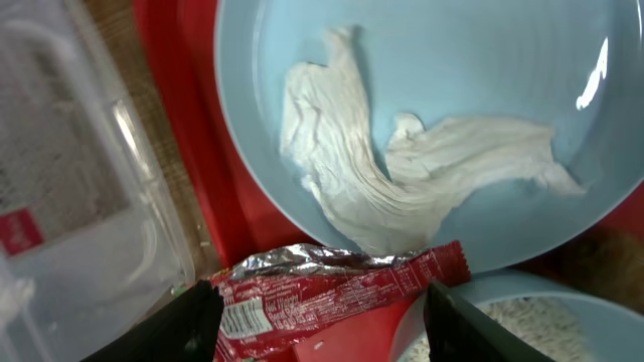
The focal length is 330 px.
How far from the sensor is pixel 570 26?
137 millimetres

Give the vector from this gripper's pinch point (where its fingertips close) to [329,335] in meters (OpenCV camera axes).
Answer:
(0.005, 0.051, 0.085)

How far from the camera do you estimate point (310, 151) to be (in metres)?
0.159

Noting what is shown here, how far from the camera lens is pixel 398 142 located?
0.155 meters

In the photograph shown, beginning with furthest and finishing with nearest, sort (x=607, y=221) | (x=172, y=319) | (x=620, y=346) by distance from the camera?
(x=607, y=221)
(x=620, y=346)
(x=172, y=319)

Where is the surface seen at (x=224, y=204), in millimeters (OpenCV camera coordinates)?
(-49, 11, 165)

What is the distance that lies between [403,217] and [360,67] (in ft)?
0.242

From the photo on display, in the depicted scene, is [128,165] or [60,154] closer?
[60,154]

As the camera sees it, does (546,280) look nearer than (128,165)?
Yes

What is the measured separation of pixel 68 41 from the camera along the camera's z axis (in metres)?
0.157

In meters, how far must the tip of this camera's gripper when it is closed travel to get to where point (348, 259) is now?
0.051

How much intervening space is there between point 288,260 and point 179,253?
0.069 meters

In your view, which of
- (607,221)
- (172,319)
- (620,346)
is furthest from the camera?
(607,221)

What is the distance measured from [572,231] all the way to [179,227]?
18.4cm

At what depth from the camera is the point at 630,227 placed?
15.0 centimetres

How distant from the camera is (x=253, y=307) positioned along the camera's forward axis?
0.486 ft

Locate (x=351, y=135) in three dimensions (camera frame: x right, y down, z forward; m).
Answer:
(0.014, -0.023, 0.156)

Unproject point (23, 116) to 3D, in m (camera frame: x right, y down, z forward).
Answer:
(-0.117, -0.026, 0.127)

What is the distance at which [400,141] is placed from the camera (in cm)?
15.4

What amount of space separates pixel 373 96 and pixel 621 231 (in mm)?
120

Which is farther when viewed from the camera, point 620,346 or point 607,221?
point 607,221

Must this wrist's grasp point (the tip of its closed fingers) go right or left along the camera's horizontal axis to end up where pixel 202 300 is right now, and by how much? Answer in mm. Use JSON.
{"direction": "left", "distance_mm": 30}

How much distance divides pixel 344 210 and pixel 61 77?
0.147 m

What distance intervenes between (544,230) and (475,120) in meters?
0.056

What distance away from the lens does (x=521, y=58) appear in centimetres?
14.2

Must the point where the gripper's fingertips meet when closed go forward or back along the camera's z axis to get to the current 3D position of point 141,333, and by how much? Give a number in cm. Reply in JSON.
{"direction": "back", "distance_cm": 3.2}

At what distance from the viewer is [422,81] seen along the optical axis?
149mm
